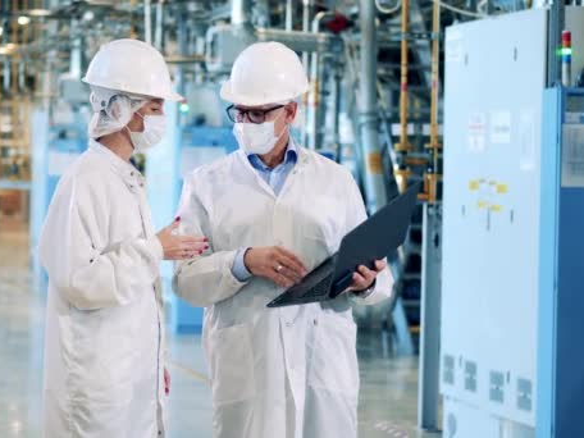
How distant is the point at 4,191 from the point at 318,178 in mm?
28528

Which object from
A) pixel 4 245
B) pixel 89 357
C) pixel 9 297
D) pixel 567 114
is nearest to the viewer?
pixel 89 357

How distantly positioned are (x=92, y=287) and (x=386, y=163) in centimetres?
808

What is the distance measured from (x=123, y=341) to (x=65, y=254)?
0.31 metres

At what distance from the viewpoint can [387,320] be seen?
1239 centimetres

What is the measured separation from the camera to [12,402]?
8.30m

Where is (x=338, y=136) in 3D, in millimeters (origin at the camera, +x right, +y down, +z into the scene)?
(406, -718, 11517)

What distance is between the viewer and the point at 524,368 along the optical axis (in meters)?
6.09

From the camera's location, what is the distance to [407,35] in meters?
8.43

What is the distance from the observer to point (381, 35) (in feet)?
36.5

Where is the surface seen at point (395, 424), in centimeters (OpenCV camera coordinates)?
(61, 122, 787)

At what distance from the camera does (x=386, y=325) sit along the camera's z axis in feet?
40.8

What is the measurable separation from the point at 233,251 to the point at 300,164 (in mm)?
365

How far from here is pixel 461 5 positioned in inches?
404

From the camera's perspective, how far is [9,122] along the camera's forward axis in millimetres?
34518

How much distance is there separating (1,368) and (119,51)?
6.14 meters

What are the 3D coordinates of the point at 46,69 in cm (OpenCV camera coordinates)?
(-385, -235, 2071)

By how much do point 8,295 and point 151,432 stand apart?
437 inches

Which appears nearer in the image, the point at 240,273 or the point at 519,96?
the point at 240,273

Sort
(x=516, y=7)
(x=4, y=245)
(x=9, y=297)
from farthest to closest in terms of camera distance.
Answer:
(x=4, y=245), (x=9, y=297), (x=516, y=7)

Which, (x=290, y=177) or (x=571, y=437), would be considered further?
(x=571, y=437)

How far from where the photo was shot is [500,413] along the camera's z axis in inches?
251

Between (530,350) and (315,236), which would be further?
(530,350)
